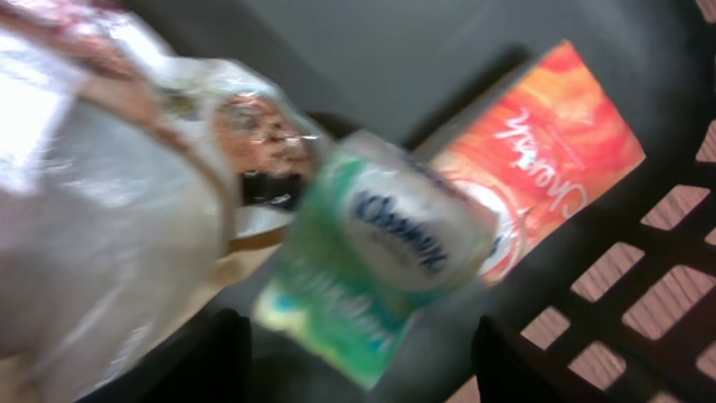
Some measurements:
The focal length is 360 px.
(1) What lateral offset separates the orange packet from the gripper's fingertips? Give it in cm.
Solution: 6.1 cm right
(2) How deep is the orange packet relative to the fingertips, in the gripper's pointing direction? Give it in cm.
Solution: 4.6 cm
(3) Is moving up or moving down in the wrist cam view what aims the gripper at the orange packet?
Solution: up
